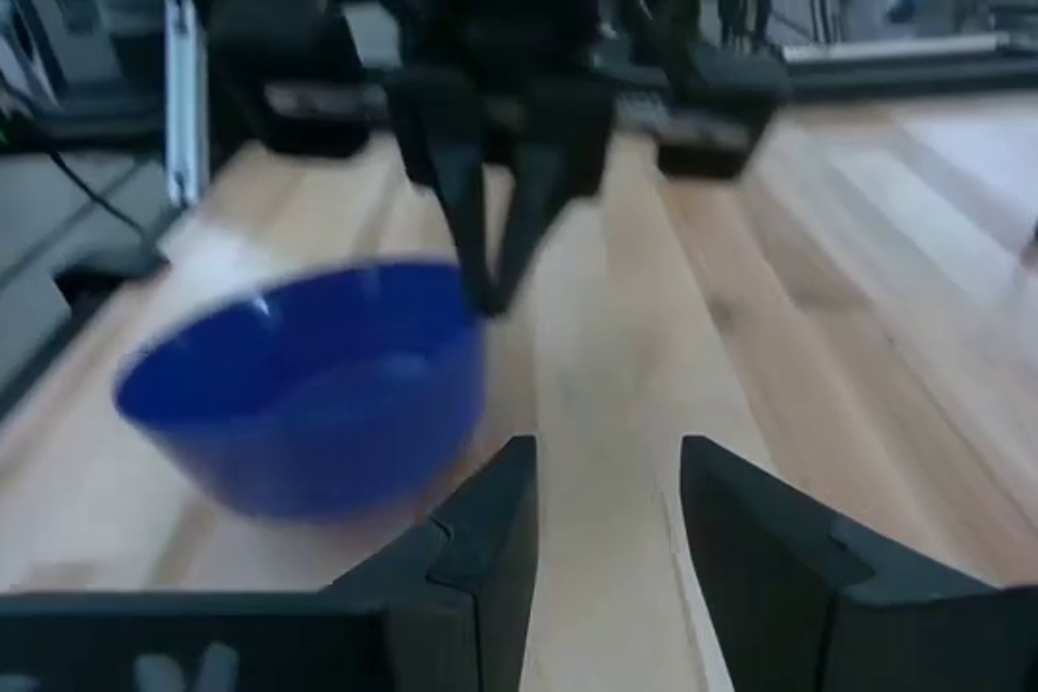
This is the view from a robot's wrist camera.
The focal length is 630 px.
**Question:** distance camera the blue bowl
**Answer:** 264 mm

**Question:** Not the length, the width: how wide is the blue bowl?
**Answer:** 94 mm

